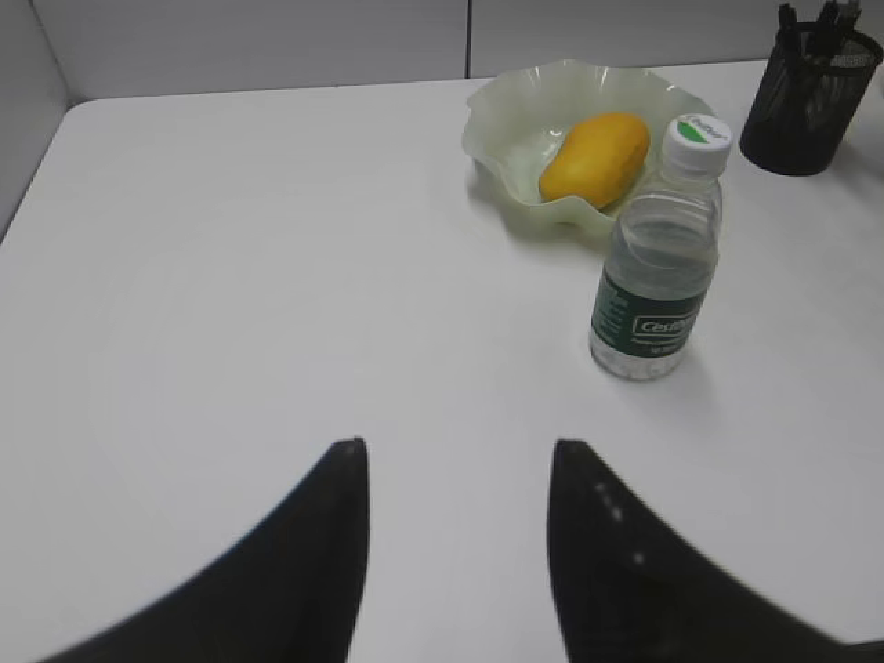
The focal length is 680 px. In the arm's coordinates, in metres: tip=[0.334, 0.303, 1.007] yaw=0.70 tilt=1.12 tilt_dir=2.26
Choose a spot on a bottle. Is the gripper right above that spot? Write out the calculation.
Bottle: at (656, 270)
Going straight down, the gripper lands: below the picture
Offset right in the picture ≈ 0.116 m
Offset up in the picture ≈ 0.206 m
Picture right, in the arm's axes = (cos(yaw), sin(yaw)) = (cos(0.70), sin(0.70)) = (0.765, 0.644)
Picture up, in the arm's axes = (-sin(yaw), cos(yaw)) = (-0.644, 0.765)
Move = offset right * picture right + offset up * picture up = 0.116 * (0.765, 0.644) + 0.206 * (-0.644, 0.765) = (-0.044, 0.232) m
Goal = tip + move = (0.334, 0.303) + (-0.044, 0.232) = (0.290, 0.535) m
Distance to move = sqrt((-0.044)^2 + 0.232^2) = 0.236 m
Lined up (within 0.02 m)? 0.236 >= 0.02, so no
